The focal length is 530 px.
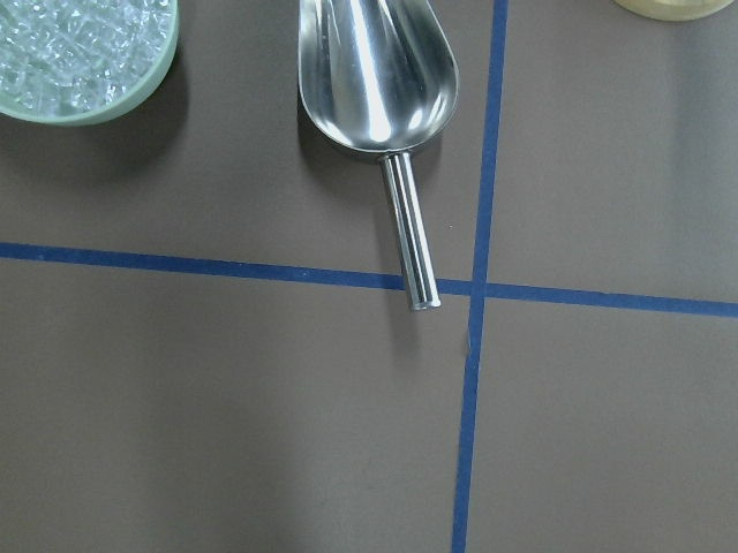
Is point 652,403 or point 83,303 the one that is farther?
point 652,403

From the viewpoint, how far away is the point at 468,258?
1.193 feet

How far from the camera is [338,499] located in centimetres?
35.2

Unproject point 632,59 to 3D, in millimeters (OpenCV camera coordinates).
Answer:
(186, -153, 377)

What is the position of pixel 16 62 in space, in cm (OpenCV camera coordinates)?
(-20.5, -12.3, 30.7)

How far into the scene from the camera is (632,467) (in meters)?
0.368

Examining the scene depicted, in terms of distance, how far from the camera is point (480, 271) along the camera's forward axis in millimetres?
364

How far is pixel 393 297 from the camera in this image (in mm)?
359

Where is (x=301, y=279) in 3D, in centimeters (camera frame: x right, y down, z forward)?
(-4.6, 0.3, 35.5)

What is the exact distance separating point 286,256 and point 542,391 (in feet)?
0.645

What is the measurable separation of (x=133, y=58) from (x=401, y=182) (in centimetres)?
17.5

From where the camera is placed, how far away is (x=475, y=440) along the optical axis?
36.0cm

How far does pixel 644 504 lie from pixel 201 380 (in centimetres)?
31.3

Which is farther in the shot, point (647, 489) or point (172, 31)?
point (647, 489)

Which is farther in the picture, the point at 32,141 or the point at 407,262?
the point at 32,141

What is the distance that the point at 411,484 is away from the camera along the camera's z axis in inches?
14.02

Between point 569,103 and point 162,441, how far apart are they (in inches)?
14.06

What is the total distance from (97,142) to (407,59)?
8.20 inches

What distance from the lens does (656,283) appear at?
373 mm

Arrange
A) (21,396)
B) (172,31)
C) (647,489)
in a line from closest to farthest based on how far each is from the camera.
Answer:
(172,31), (21,396), (647,489)

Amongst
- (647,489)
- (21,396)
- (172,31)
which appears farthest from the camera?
(647,489)

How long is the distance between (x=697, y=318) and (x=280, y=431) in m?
0.299

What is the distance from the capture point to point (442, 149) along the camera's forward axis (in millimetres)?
364
